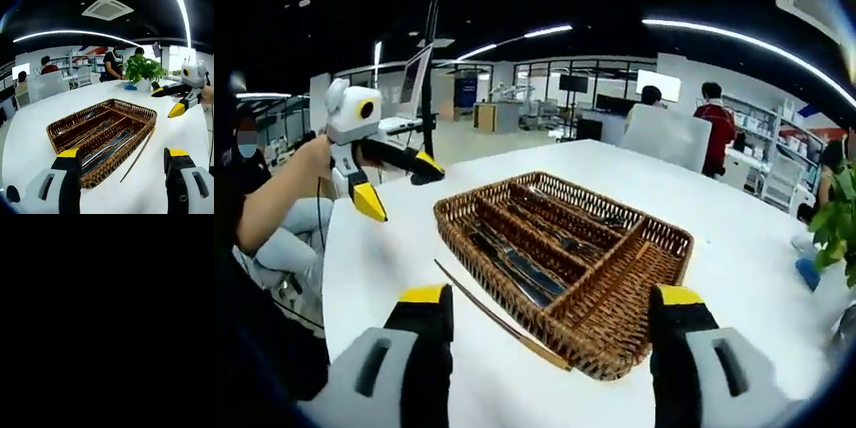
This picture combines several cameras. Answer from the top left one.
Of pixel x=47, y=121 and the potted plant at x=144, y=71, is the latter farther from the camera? yes
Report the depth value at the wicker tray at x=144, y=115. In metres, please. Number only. 0.364
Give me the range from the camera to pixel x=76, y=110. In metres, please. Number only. 0.507
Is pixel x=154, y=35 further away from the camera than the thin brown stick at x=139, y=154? yes
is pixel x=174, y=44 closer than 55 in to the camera no
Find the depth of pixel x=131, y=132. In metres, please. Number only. 0.296
